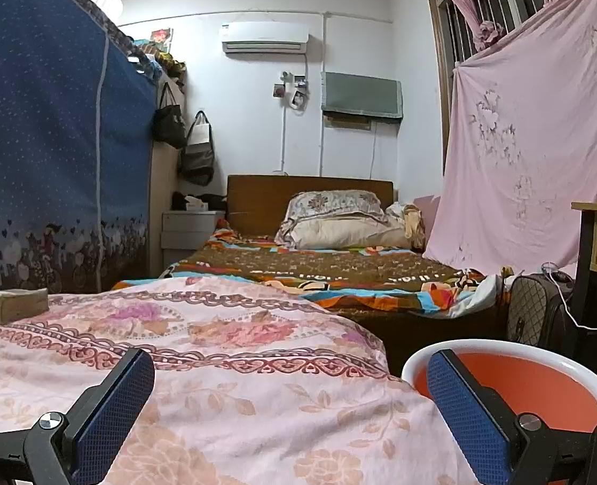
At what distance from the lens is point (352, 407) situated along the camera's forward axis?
18.5cm

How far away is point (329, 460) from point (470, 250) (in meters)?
1.67

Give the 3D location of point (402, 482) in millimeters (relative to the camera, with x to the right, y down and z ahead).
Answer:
(54, 120, 128)

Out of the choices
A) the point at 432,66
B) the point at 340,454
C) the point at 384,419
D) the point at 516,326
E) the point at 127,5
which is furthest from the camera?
the point at 127,5

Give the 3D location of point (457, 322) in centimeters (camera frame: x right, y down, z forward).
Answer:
(43.3, 21.3, 80.0)

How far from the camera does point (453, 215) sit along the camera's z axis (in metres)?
1.76

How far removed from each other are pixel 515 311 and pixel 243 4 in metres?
3.32

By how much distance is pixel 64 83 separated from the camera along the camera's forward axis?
910 millimetres

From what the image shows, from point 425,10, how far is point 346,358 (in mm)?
2751

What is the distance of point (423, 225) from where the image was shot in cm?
224.1

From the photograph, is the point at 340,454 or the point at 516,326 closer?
the point at 340,454

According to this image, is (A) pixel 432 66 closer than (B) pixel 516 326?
No

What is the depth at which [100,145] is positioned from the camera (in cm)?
125.3

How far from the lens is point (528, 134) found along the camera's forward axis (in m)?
1.11

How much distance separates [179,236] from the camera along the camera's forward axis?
7.503 feet

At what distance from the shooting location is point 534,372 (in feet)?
1.13

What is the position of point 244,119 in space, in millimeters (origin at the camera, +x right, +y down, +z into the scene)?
(-460, -1073, 2710)

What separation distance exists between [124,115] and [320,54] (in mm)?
1962

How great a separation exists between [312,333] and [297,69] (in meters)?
2.89

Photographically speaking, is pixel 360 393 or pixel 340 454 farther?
pixel 360 393

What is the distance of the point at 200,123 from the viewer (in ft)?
8.74

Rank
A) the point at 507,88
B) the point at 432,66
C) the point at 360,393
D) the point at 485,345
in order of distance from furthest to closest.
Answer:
the point at 432,66, the point at 507,88, the point at 485,345, the point at 360,393

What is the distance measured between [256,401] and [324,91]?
285.6cm
